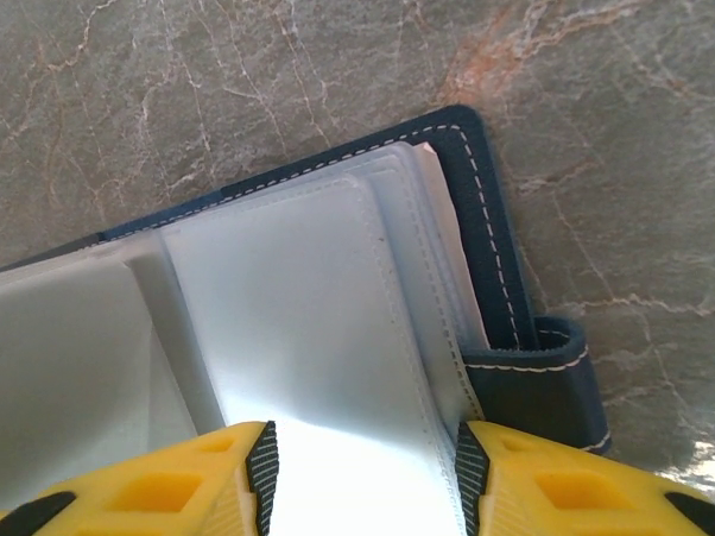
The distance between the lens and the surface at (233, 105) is 4 inches.
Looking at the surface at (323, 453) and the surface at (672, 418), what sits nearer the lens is the surface at (672, 418).
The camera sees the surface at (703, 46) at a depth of 3 inches.
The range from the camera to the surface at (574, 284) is 3 inches.
